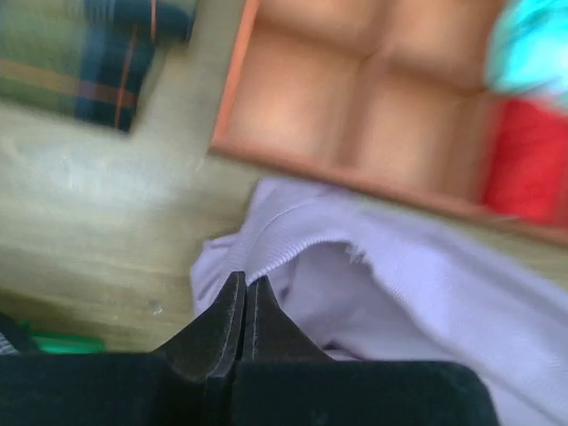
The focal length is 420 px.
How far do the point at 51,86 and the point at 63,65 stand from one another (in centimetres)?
1.4

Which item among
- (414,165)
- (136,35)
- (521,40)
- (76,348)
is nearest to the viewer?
(76,348)

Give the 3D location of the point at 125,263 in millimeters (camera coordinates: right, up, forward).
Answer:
(-107, -34, 273)

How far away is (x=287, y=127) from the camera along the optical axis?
0.294 m

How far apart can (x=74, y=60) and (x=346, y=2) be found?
0.187m

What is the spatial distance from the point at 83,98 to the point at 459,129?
10.03 inches

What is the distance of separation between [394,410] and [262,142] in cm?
26.8

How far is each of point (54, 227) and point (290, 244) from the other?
0.611ft

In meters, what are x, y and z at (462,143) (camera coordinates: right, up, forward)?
(0.127, 0.049, 0.300)

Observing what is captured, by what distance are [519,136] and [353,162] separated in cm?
10.5

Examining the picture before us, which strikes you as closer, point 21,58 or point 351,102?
point 21,58

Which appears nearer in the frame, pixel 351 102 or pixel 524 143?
pixel 524 143

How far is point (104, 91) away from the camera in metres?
0.245

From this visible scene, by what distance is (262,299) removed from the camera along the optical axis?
0.371ft

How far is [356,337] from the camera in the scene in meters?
0.225

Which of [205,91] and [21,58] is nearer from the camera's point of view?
[21,58]

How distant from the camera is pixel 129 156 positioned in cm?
27.3

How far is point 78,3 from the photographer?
0.229m

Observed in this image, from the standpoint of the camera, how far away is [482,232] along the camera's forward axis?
33.7 centimetres

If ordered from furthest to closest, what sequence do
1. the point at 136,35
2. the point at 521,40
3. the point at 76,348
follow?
the point at 521,40 > the point at 136,35 > the point at 76,348

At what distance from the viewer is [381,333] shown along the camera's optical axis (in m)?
0.223

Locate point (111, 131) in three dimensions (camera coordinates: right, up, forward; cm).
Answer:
(-11.3, 5.4, 27.0)

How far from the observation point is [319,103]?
0.980ft
